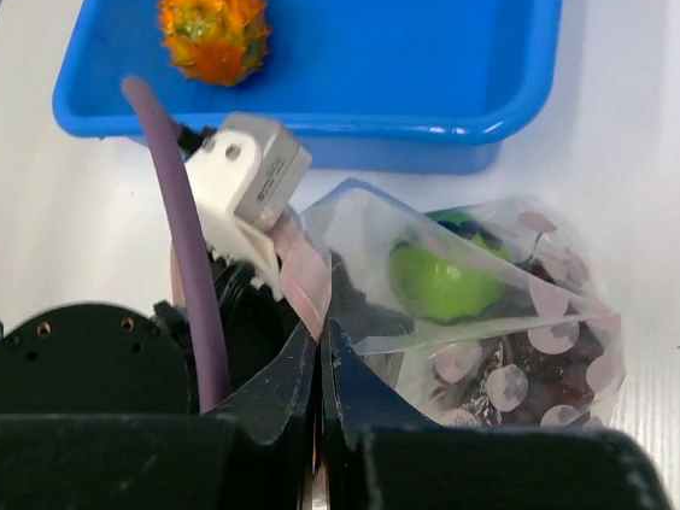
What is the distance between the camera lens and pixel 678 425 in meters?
0.309

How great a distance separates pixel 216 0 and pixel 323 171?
6.81 inches

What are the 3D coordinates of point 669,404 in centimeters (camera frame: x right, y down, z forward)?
(22.0, 10.0, 31.4)

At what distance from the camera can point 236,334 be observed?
0.209 meters

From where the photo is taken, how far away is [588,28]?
403 millimetres

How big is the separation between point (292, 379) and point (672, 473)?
328mm

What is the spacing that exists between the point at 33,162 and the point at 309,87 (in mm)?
368

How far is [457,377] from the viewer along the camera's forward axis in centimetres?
29.7

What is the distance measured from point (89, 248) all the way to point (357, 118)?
0.360 metres

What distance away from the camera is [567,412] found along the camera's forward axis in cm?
30.8

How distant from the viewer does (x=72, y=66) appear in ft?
1.324

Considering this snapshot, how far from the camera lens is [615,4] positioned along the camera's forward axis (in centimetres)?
40.2

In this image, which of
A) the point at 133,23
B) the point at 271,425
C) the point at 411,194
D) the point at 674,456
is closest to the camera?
the point at 271,425

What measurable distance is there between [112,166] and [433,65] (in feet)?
1.193

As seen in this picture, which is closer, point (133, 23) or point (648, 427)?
point (648, 427)

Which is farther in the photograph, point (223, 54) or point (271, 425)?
point (223, 54)

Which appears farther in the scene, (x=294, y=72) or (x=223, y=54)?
(x=294, y=72)

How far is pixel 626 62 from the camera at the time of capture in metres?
0.386

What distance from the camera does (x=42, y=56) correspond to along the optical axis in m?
0.625

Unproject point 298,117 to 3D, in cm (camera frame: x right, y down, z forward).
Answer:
(-2.8, -9.2, 31.6)

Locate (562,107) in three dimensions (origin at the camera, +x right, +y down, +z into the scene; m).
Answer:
(0.183, -0.121, 0.391)

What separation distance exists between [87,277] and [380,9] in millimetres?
412

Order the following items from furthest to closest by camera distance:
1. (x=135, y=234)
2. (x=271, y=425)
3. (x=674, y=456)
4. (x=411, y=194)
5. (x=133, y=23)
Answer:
(x=135, y=234) > (x=133, y=23) > (x=411, y=194) > (x=674, y=456) > (x=271, y=425)
